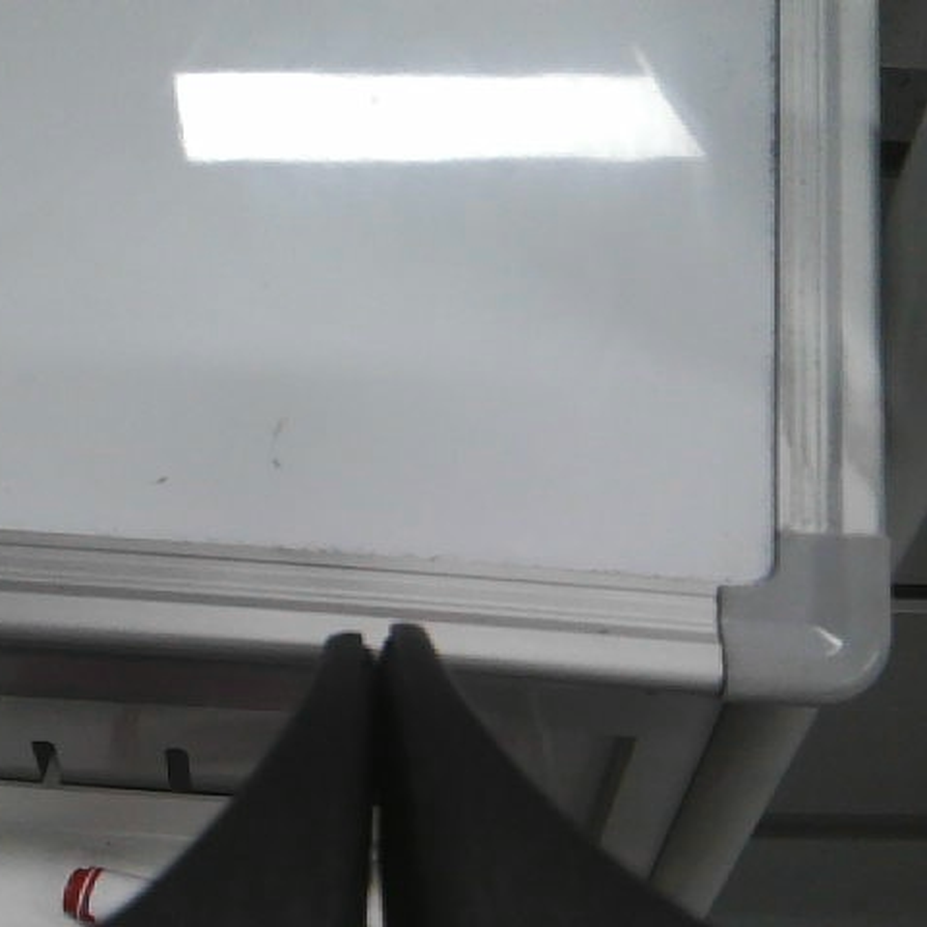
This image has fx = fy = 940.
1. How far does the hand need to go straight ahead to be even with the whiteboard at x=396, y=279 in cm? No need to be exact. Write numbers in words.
ten centimetres
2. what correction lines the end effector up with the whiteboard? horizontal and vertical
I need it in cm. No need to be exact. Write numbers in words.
right: zero centimetres, up: three centimetres
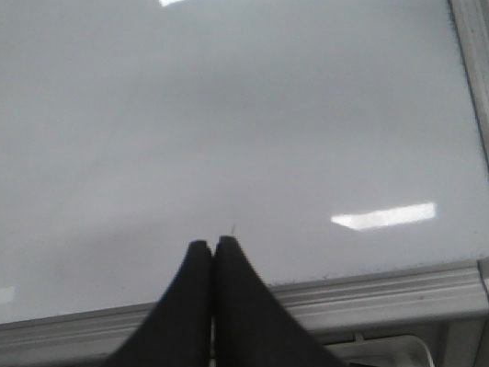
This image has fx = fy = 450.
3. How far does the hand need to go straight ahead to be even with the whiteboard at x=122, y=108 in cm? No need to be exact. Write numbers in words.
ten centimetres
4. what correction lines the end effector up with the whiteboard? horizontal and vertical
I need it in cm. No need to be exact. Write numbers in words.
left: four centimetres, up: two centimetres
